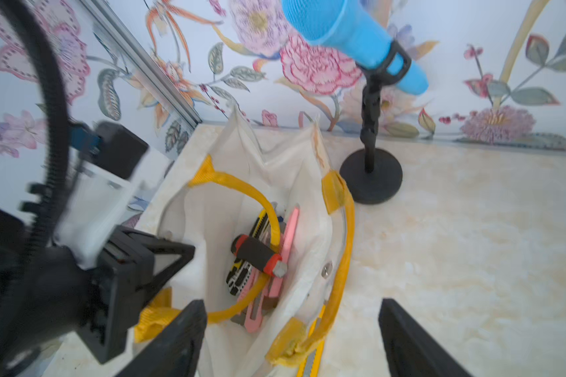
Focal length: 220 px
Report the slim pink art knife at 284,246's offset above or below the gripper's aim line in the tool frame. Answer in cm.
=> Down 13.0 centimetres.
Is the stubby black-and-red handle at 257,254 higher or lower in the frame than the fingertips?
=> Higher.
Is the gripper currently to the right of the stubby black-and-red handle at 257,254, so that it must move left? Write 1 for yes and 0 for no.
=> 1
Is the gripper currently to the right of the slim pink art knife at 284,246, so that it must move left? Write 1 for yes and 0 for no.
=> 1
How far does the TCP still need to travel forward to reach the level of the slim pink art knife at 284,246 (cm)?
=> 19.8 centimetres.
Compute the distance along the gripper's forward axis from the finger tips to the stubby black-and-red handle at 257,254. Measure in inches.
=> 7.8 inches.
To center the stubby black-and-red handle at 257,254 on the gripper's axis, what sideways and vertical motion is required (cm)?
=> Left 5.5 centimetres, then down 14.4 centimetres.
